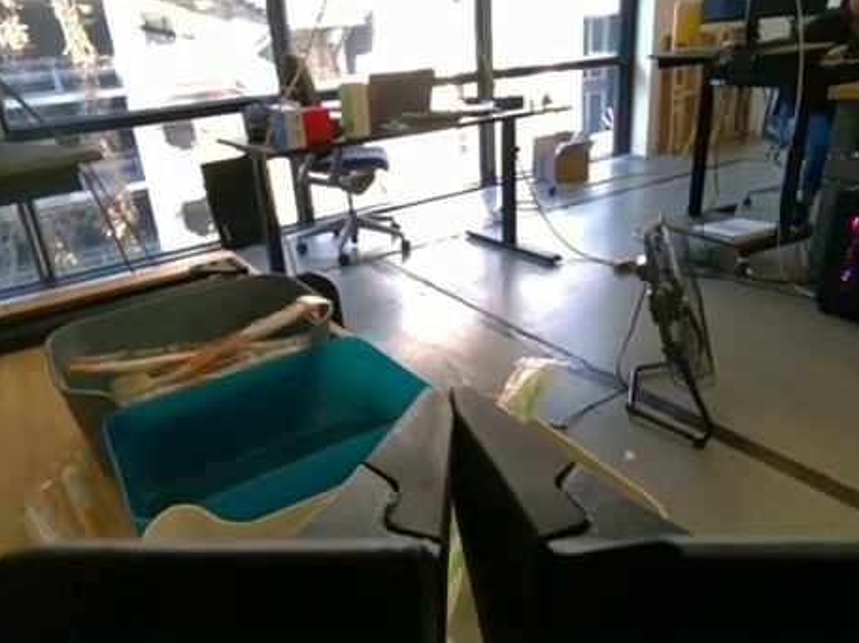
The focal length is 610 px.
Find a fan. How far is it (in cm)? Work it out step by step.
Position in the image: (665, 272)
Edge pixels: (670, 232), (670, 430)
Size in pixels = 430 − 232 = 198 px
True size ≈ 58.9 cm
Depth = focal length × true size / size in pixels = 610 × 58.9 / 198 = 181.5 cm
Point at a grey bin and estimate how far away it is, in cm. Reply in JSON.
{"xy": [201, 313], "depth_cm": 54.4}
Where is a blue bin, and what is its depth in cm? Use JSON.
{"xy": [246, 444], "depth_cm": 43.8}
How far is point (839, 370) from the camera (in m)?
2.030
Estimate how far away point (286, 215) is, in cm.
370.8
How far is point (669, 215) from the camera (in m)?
3.719
